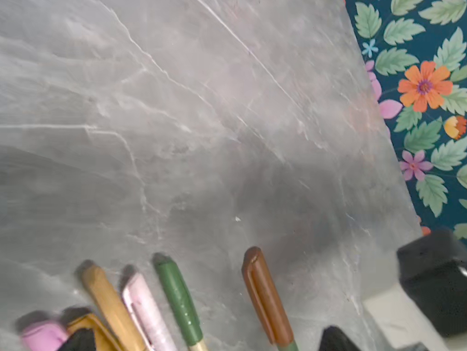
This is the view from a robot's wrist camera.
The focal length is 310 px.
Reading the objects left to right like words in a sentence, does the brown pen cap at (257, 276) come after or before the green cap at (165, 266)?
A: before
B: after
=> B
Working right-to-left across the frame, which of the brown pen cap at (257, 276) and the green cap at (165, 266) gets handled last, the brown pen cap at (257, 276) or the green cap at (165, 266)?
A: the brown pen cap
B: the green cap
=> B
